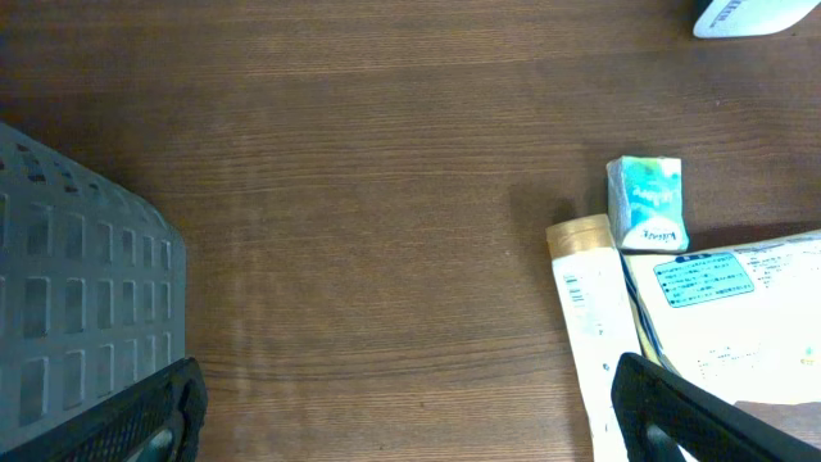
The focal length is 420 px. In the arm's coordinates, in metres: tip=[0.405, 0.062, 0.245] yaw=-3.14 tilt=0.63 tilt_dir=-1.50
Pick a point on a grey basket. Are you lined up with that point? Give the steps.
Grey basket: pixel (93, 249)
Going straight down, the gripper lands at: (424, 324)
Gap right in the image ≈ -0.182 m
Gap up in the image ≈ 0.043 m
Image right, in the arm's axes = (cos(yaw), sin(yaw)) = (cos(-3.14), sin(-3.14)) = (-1.000, -0.002)
Image up, in the arm's axes = (-sin(yaw), cos(yaw)) = (0.002, -1.000)
Move = gap right * image right + gap up * image up = -0.182 * (-1.000, -0.002) + 0.043 * (0.002, -1.000) = (0.182, -0.043) m
New position = tip + move = (0.405, 0.062) + (0.182, -0.043) = (0.587, 0.019) m
Distance to move = sqrt(0.182^2 + (-0.043)^2) = 0.187 m
Lined up (within 0.02 m)? 0.187 >= 0.02, so no
